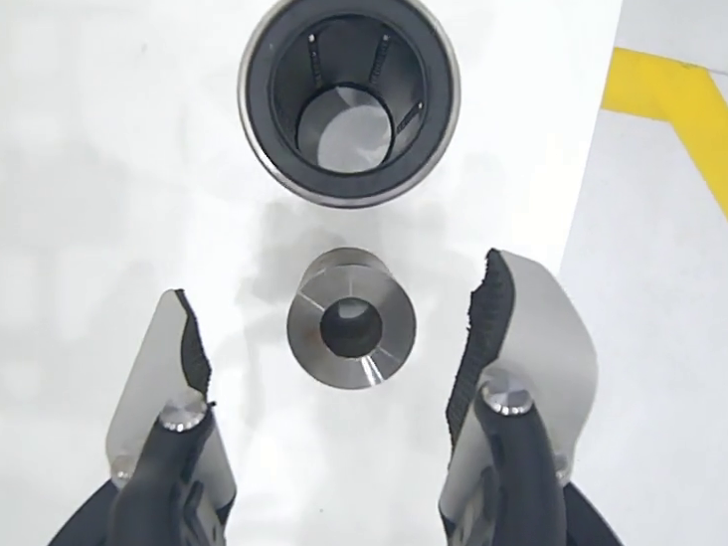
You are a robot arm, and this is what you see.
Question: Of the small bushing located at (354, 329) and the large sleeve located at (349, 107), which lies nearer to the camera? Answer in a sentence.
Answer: The small bushing is closer.

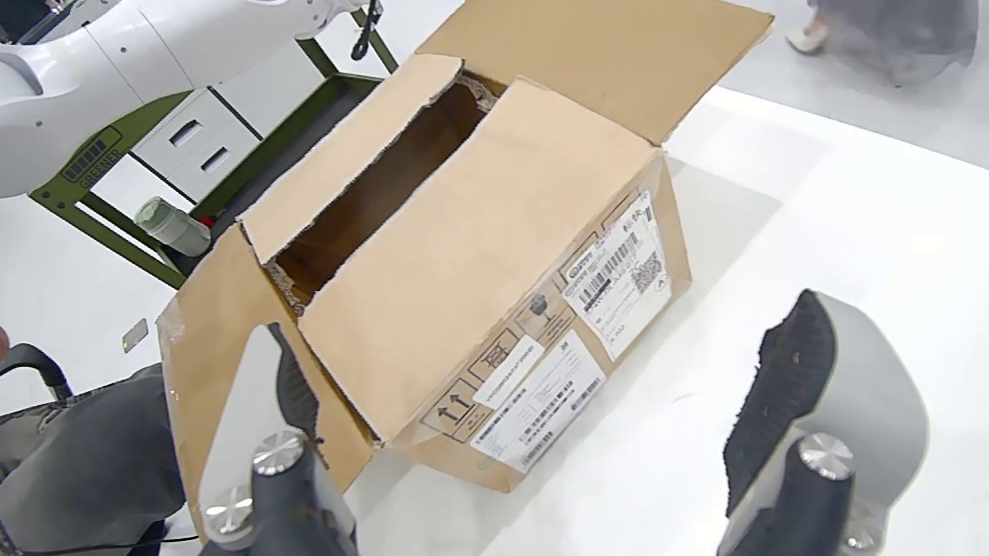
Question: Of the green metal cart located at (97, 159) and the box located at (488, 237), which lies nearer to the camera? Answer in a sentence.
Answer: The box is closer.

